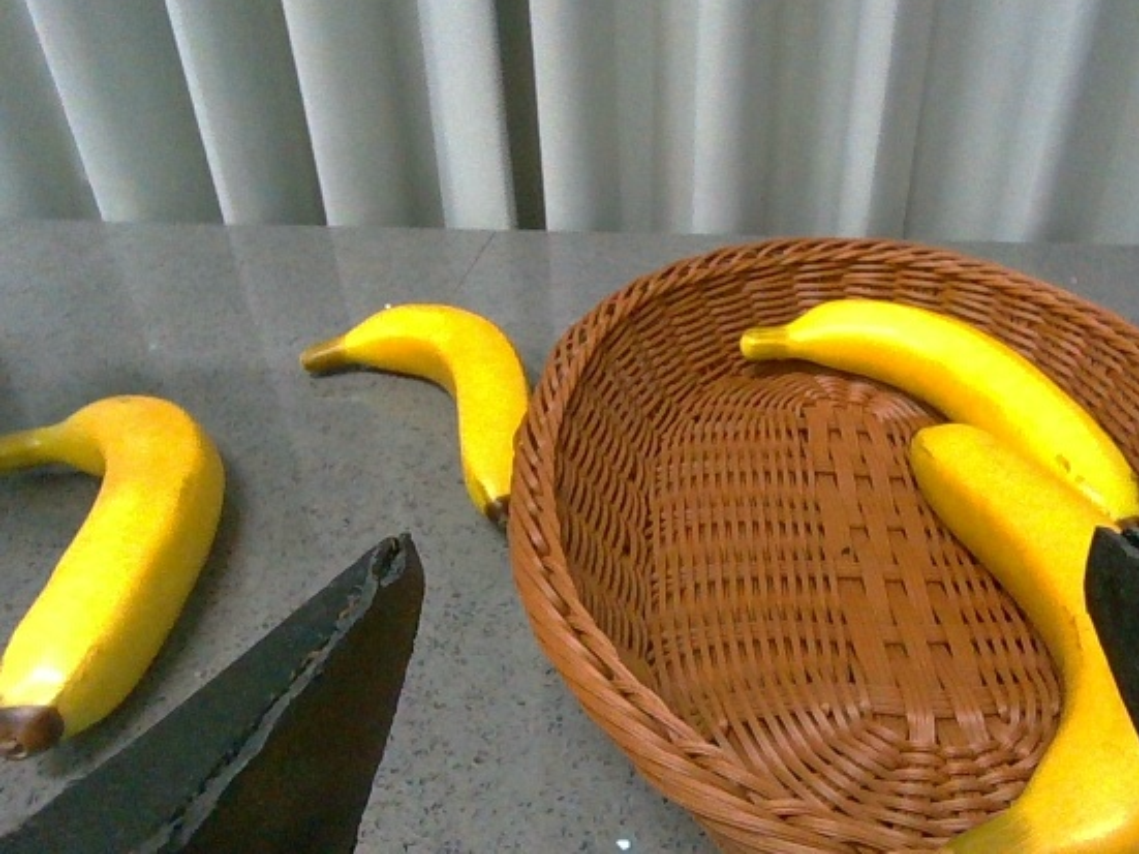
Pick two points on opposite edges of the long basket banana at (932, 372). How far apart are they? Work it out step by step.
Physical size ≈ 15.8 cm
Edge pixels: (801, 315), (1123, 457)
Apparent size = √((1123 − 801)² + (457 − 315)²) = 352 px
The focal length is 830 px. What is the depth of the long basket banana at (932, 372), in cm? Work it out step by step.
Distance from the camera = focal length × physical size ÷ apparent size = 830 × 15.8 ÷ 352 = 37.3 cm
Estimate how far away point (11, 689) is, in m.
0.235
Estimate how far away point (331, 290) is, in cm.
54.3
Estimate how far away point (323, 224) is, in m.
0.683
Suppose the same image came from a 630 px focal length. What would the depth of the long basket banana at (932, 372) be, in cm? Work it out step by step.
Distance from the camera = focal length × physical size ÷ apparent size = 630 × 15.8 ÷ 352 = 28.3 cm
